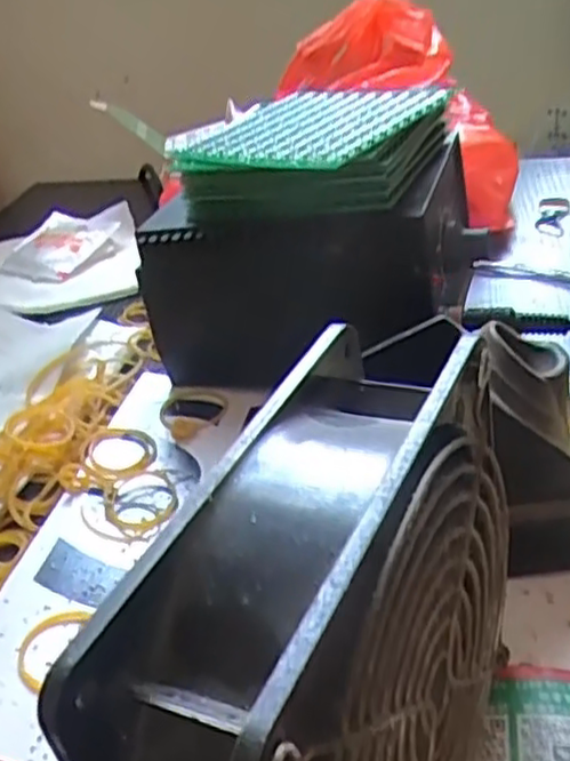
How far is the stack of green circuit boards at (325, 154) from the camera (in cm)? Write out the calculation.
Opposite edges: (165, 152), (446, 132)
Real span: about 12.7 cm
Span in the image = sqrt((446 - 165)^2 + (152 - 132)^2) = 282 px
Focal length: about 790 px
Distance = focal length * real span / span in the image = 790 * 12.7 / 282 = 35.6 cm
